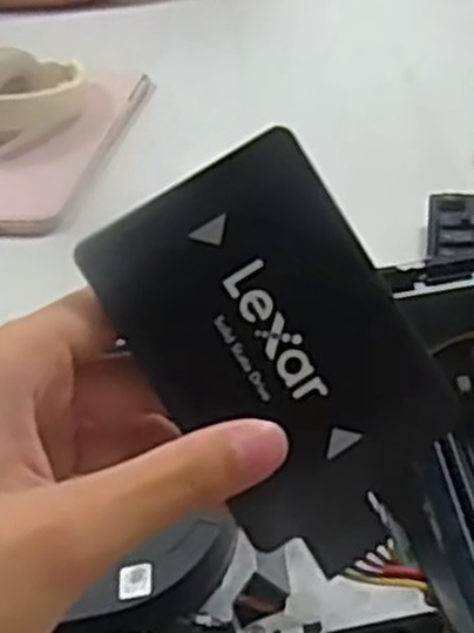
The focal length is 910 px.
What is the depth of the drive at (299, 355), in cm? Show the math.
Edges: (165, 192), (384, 543)
True size ≈ 11.6 cm
Size in pixels = √((384 - 165)² + (543 - 192)²) = 414 px
Distance = focal length · true size / size in pixels = 910 · 11.6 / 414 = 25.5 cm
